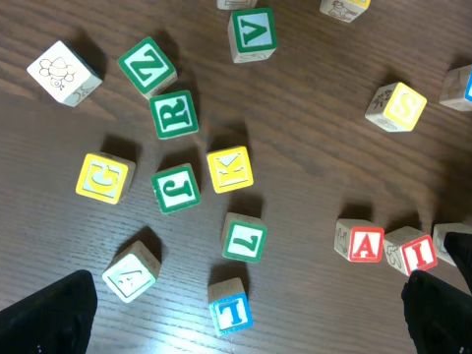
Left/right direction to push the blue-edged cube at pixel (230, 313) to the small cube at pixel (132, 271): left.
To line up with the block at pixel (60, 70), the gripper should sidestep left.
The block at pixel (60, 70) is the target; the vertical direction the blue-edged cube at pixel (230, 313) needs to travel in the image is up.
